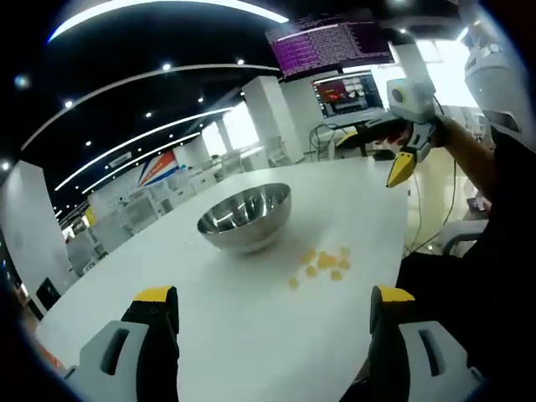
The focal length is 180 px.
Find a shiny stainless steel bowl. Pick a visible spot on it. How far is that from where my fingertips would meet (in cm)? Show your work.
Where the fingertips would meet: at (270, 273), depth ≈ 12.4 cm
Shiny stainless steel bowl: at (244, 229), depth ≈ 26.6 cm
Forward = object depth - fingertip depth = 26.6 - 12.4 = 14.2 cm
Right of the fingertips ≈ -4.1 cm
Down from the fingertips ≈ -1.2 cm
Distance = √(forward² + right² + down²) = √(14.2² + (-4.1)² + (-1.2)²) = 14.8 cm
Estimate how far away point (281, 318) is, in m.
0.189
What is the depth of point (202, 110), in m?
4.493
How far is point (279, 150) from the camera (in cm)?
382.1
